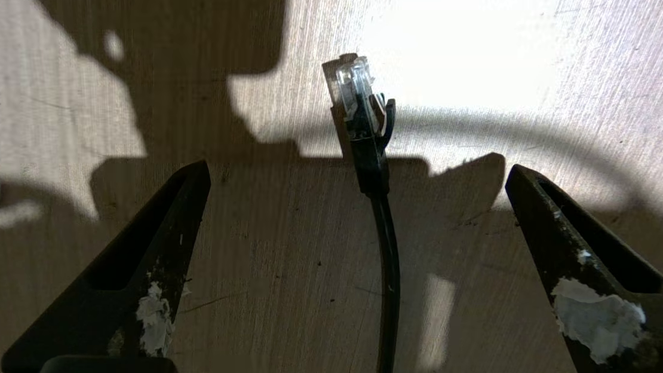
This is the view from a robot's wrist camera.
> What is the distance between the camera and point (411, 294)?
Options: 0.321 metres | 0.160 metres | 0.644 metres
0.160 metres
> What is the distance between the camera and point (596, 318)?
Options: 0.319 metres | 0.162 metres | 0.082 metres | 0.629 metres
0.082 metres
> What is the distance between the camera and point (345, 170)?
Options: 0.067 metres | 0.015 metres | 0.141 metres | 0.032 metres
0.141 metres
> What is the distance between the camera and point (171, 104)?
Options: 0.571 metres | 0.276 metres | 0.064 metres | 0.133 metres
0.133 metres
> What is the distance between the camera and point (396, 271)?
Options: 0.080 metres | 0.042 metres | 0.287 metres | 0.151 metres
0.151 metres
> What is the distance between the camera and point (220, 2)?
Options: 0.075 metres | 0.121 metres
0.121 metres
